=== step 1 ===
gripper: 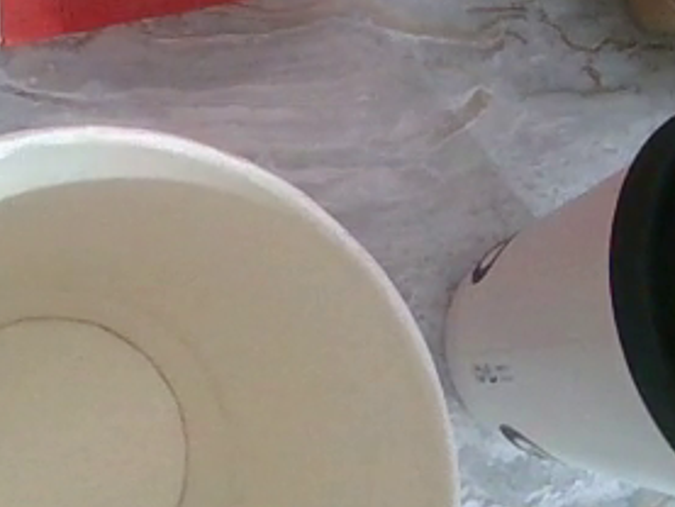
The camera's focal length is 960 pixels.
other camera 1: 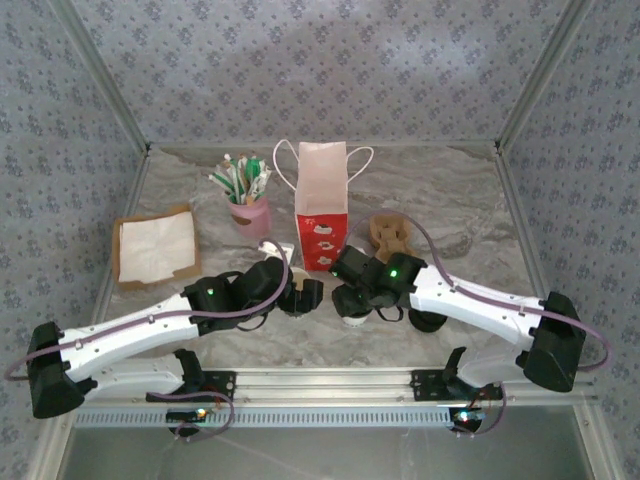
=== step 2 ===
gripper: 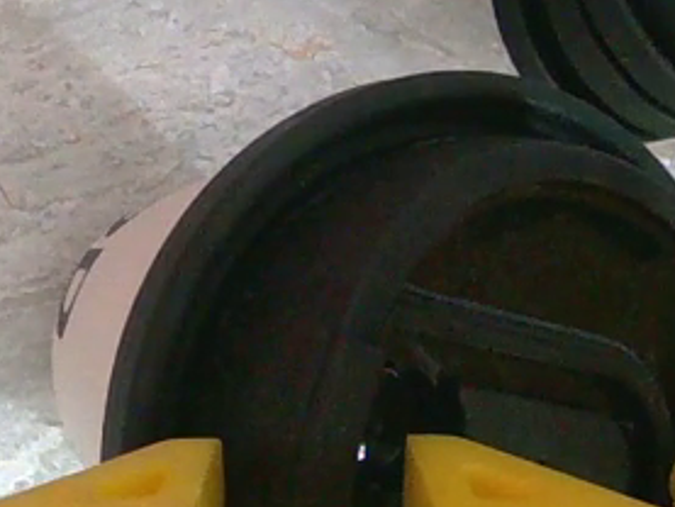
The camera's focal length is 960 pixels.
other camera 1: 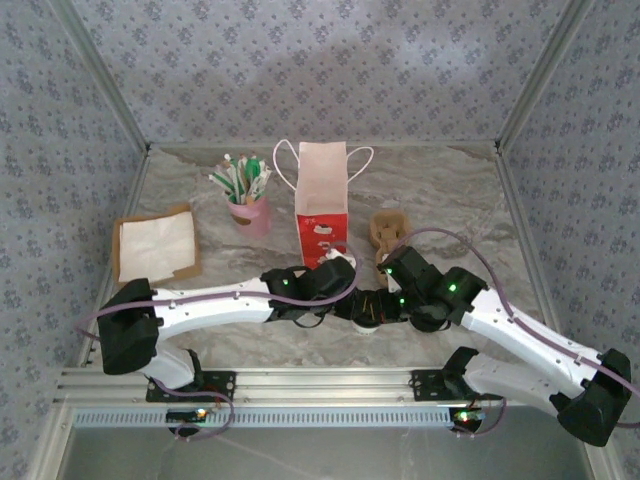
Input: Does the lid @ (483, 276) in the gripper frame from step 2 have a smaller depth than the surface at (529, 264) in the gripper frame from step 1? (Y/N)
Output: Y
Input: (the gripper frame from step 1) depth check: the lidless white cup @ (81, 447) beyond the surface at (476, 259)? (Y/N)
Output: N
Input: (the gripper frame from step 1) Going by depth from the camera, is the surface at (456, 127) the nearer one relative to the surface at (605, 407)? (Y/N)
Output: N
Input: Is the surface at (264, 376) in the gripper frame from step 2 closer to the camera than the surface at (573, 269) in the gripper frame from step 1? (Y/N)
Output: Y
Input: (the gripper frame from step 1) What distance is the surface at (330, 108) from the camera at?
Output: 28.7 centimetres
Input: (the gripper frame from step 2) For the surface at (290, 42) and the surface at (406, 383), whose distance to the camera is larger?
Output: the surface at (290, 42)
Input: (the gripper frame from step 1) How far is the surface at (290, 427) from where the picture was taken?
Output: 16.4 centimetres
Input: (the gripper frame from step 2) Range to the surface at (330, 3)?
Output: 23.0 centimetres
